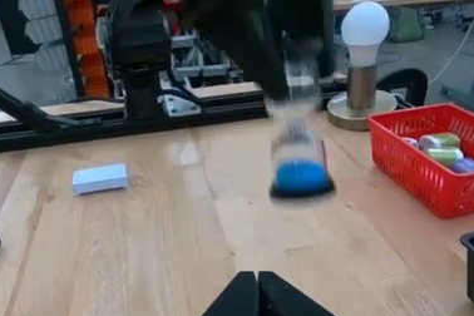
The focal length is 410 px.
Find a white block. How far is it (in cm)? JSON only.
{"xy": [100, 178], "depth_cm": 46.8}
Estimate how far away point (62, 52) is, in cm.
243.9
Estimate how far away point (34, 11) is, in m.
2.30
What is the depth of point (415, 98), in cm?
64.6
